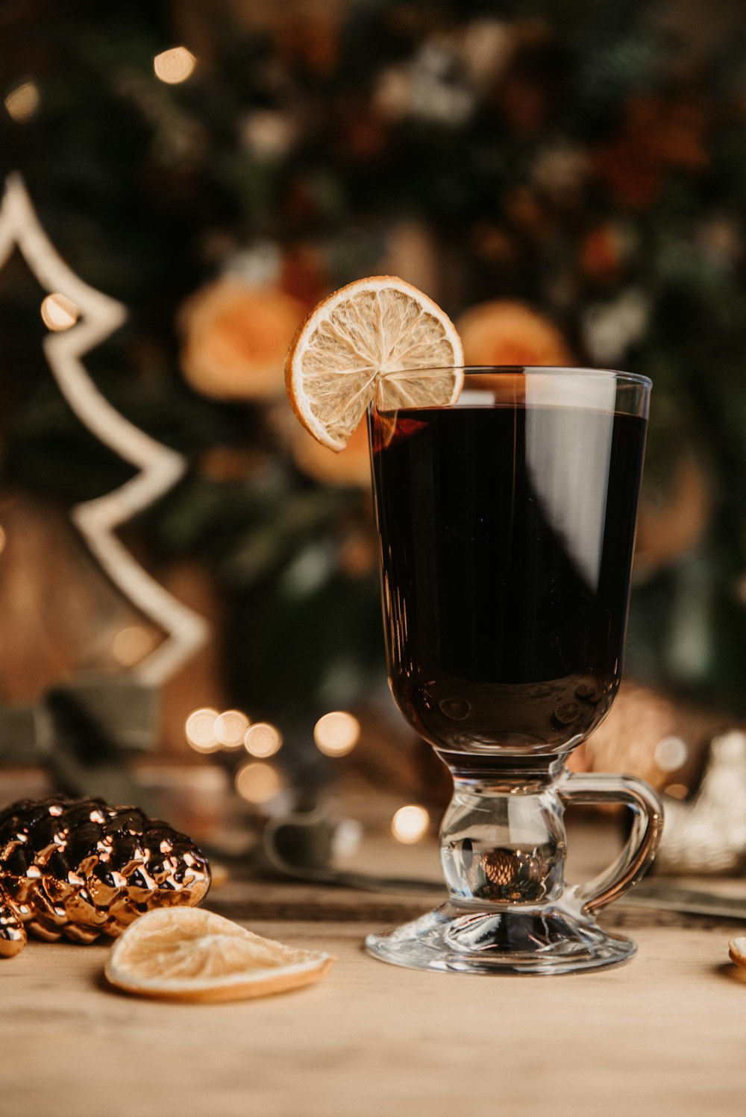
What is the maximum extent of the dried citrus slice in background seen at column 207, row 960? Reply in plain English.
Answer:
The physical length of the dried citrus slice in background seen at column 207, row 960 comes to roughly 5.0 centimeters.
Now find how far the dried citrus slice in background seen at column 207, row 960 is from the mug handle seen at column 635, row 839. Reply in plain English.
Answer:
distance from the mug handle seen at column 635, row 839 to the dried citrus slice in background seen at column 207, row 960 is roughly 11.7 centimeters
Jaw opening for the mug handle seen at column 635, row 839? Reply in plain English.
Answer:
The width across the mug handle seen at column 635, row 839 works out to 2.6 centimeters.
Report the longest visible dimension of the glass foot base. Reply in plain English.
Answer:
Physically, the glass foot base is about 6.7 centimeters in length.
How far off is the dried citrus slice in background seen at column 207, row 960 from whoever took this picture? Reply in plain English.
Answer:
The dried citrus slice in background seen at column 207, row 960 has a depth from the camera of 41.7 centimeters.
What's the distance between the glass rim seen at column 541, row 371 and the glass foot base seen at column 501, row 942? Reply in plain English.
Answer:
distance from the glass rim seen at column 541, row 371 to the glass foot base seen at column 501, row 942 is roughly 14.1 centimeters
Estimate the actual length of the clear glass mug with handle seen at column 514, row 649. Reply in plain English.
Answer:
Tip to tip, the clear glass mug with handle seen at column 514, row 649 measures about 15.2 centimeters.
